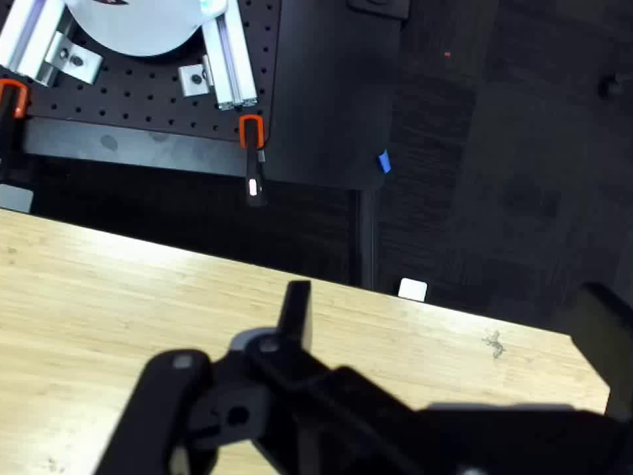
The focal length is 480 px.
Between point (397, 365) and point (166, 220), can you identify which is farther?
point (166, 220)

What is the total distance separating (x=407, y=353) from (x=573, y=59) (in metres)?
1.27

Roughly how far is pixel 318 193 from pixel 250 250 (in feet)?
0.82

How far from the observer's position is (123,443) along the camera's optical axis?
0.285 ft

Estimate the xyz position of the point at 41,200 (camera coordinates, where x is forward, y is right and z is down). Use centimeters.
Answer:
(129.3, -69.4, -9.3)

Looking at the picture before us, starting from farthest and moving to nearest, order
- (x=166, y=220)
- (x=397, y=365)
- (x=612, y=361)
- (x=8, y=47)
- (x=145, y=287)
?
(x=166, y=220), (x=397, y=365), (x=145, y=287), (x=8, y=47), (x=612, y=361)

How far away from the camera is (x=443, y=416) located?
89mm

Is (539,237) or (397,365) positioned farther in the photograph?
(539,237)

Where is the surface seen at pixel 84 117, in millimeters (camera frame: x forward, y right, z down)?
(578, -263, -137)

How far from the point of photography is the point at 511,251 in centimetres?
146.2

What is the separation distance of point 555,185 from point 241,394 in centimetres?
157.2

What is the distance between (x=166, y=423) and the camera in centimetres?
9.1

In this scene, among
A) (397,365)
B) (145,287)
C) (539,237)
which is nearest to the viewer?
(145,287)

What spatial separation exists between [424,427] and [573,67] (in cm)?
168.0

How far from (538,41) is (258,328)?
4.321 feet

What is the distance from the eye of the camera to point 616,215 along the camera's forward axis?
150.3cm

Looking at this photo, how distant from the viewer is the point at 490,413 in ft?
0.31

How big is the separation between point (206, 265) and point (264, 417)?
0.52 m

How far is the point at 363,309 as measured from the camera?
0.64 meters

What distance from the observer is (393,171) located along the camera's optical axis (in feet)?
4.60

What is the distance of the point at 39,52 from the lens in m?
0.52

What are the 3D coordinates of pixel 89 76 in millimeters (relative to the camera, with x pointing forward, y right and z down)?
(563, -252, -179)

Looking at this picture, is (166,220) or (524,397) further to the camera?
(166,220)
